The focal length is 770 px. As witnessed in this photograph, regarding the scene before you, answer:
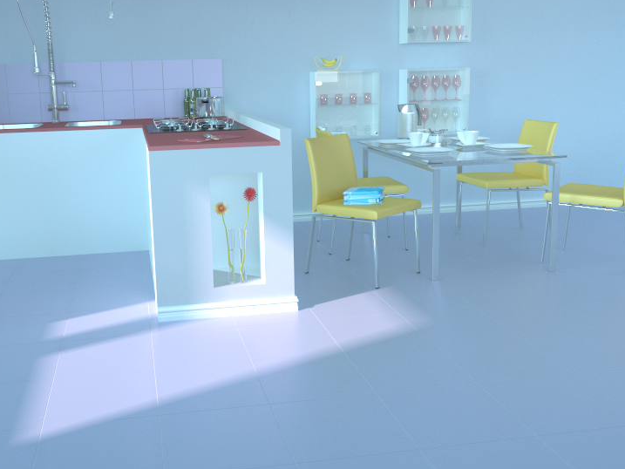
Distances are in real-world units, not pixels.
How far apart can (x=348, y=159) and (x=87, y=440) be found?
2.29m

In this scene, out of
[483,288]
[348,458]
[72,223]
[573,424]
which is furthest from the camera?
[72,223]

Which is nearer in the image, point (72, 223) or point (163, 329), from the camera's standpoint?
point (163, 329)

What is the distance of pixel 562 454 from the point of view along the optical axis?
2157 mm

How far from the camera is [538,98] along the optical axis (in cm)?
563

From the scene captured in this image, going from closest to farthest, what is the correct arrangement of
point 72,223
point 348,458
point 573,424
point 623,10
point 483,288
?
point 348,458 < point 573,424 < point 483,288 < point 72,223 < point 623,10

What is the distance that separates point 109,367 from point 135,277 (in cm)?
125

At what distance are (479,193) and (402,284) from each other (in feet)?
6.87

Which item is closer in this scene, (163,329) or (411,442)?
(411,442)

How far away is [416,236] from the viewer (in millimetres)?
3977

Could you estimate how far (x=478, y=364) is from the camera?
279 centimetres

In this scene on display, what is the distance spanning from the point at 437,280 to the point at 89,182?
6.77ft

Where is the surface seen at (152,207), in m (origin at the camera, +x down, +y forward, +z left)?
(-0.11, 3.19, 0.67)

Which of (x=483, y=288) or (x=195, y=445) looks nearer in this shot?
(x=195, y=445)

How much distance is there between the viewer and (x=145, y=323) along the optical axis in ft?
10.7

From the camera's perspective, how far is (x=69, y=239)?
14.7ft

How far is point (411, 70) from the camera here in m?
5.21

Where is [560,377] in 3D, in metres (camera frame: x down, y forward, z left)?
(0.49, 2.68, -0.84)

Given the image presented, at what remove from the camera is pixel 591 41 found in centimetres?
564

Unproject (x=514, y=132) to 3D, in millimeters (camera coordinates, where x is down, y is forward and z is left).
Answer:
(-737, 5646, -1449)

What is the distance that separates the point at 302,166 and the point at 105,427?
10.6 feet

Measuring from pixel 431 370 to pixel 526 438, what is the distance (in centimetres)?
55

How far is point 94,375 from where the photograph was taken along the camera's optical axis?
8.89 ft
